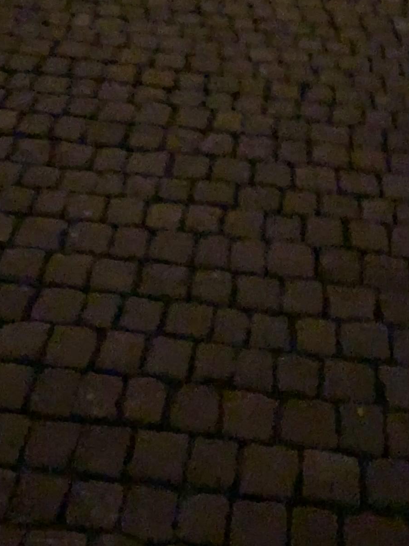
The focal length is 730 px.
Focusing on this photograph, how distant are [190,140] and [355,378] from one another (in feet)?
2.74

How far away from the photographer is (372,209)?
184 cm

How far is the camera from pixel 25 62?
2291 millimetres

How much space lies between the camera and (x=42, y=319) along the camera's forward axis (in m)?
1.61

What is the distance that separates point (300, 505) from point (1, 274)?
83 centimetres

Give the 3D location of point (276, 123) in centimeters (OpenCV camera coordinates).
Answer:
(21, -43, 208)

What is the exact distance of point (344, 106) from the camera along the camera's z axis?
2.16m

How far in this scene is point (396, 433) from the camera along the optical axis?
1454 mm

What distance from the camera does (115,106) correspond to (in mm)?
2132

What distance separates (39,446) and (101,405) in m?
0.14

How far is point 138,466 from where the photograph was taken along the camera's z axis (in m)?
1.39

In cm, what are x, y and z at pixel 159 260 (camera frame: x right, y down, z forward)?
(-11, -3, 174)

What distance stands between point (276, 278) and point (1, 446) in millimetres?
694

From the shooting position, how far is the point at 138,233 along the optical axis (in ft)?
5.88

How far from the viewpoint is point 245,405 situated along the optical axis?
147 centimetres

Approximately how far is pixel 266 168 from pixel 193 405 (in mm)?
728

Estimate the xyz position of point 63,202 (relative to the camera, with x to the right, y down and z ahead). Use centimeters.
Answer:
(-36, -18, 185)
